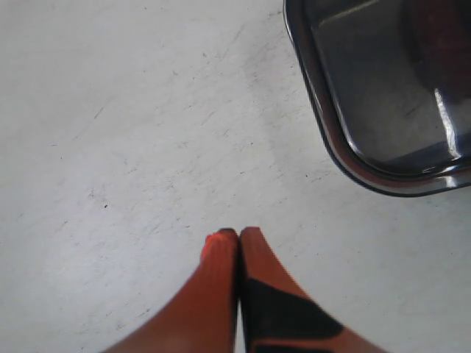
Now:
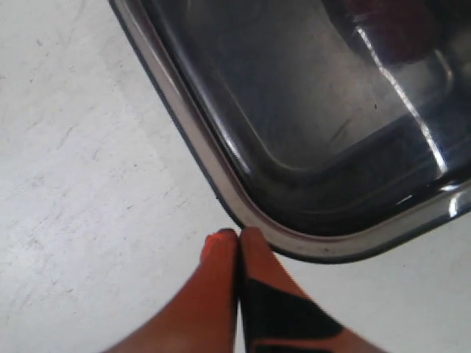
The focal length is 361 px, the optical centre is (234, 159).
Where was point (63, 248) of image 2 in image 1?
[190, 194]
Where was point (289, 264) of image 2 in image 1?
[357, 235]
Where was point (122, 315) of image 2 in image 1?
hidden
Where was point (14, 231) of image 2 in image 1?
[159, 176]
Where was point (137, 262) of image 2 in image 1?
[240, 214]
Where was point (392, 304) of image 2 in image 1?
[439, 283]
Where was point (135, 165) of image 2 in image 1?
[251, 143]
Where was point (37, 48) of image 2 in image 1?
[202, 58]
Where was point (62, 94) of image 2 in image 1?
[212, 89]
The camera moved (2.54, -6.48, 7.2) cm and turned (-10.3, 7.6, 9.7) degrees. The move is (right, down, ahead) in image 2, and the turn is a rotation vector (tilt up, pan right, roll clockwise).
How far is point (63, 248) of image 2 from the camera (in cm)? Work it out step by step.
In image 1: (190, 194)
Lens distortion: small
Without the rotation = (190, 194) rotated by (10.3, -7.6, -9.7) degrees = (142, 140)
Shift in y = 140 - 248 = -108 px
Pixels from centre = 140 - 159 = -19 px
Depth = (focal length * move down - pixels from centre * move ahead) / shift = (361 * (-6.48) - (-19) * 7.2) / (-108) = (-2339.28 - (-136.8)) / (-108) = -2202.48 / (-108) = 20.4 cm
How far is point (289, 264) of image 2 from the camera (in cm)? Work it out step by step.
In image 1: (357, 235)
Lens distortion: small
Without the rotation = (357, 235) rotated by (10.3, -7.6, -9.7) degrees = (309, 151)
Shift in y = 151 - 264 = -113 px
Pixels from centre = 151 - 159 = -8 px
Depth = (focal length * move down - pixels from centre * move ahead) / shift = (361 * (-6.48) - (-8) * 7.2) / (-113) = (-2339.28 - (-57.6)) / (-113) = -2281.68 / (-113) = 20.2 cm
